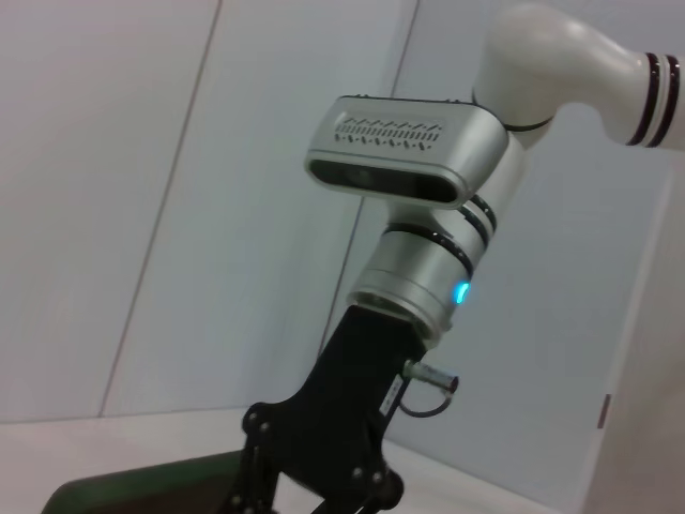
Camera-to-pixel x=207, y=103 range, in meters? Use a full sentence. In this image, the depth of pixel x=207, y=103 is roughly 0.666 metres.
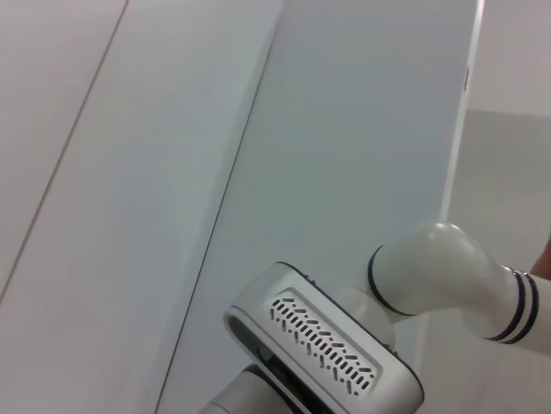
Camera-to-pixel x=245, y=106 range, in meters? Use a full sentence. In this image, the depth of pixel x=245, y=106 is roughly 1.025 metres.
